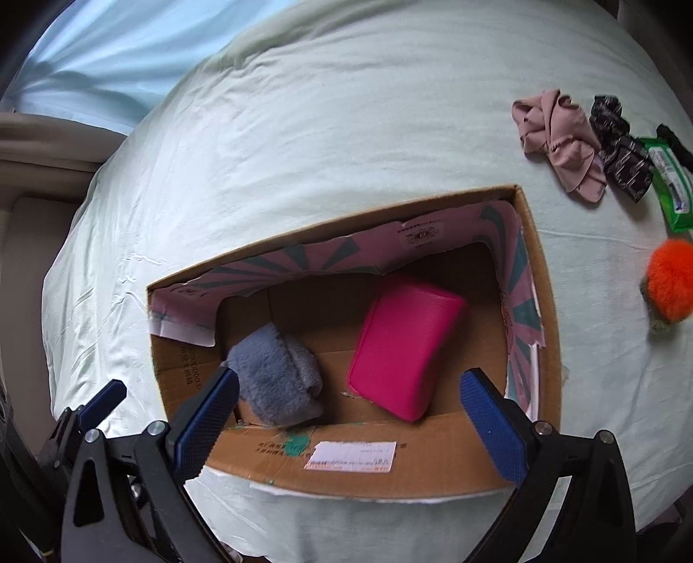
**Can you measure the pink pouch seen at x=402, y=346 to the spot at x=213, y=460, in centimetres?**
18.9 centimetres

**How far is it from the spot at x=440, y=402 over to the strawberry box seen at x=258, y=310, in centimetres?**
I don't see any strawberry box in this image.

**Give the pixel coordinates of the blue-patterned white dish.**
I don't see any blue-patterned white dish in this image.

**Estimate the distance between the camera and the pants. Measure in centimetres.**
The camera can't see the pants from here.

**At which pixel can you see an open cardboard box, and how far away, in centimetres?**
x=537, y=346, 11.1 centimetres

